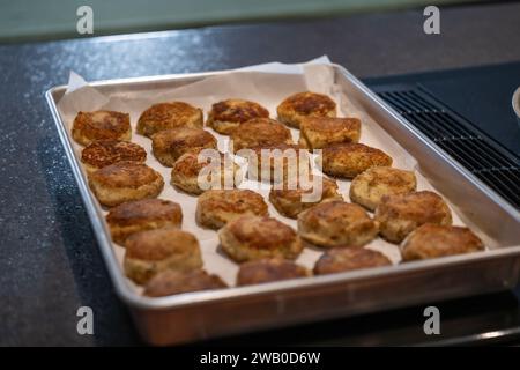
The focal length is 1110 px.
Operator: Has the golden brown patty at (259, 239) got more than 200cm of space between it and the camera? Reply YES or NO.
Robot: NO
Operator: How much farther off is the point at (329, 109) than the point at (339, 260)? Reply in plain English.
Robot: By about 28cm.
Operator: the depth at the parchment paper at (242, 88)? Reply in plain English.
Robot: Around 119cm.
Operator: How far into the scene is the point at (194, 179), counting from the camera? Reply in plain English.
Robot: 100cm.
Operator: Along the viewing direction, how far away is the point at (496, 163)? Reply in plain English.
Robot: It's roughly 105cm from the lens.
